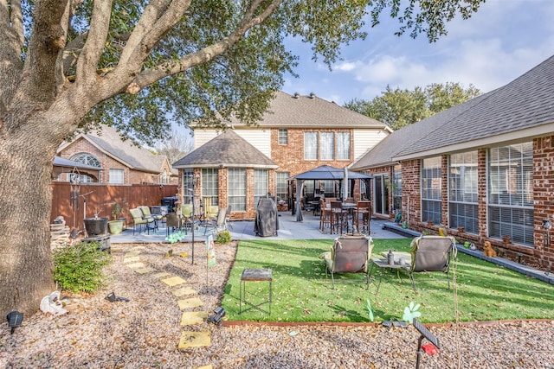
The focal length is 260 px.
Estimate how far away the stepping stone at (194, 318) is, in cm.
393.6
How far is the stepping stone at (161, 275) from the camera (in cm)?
579.7
